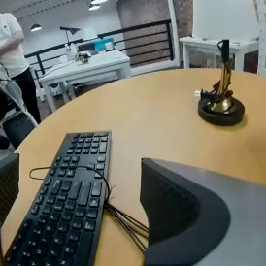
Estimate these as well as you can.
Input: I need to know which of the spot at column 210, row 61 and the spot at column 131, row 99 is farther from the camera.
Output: The spot at column 210, row 61
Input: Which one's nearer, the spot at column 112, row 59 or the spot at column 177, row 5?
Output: The spot at column 112, row 59
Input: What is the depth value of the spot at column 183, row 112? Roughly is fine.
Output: 46 cm
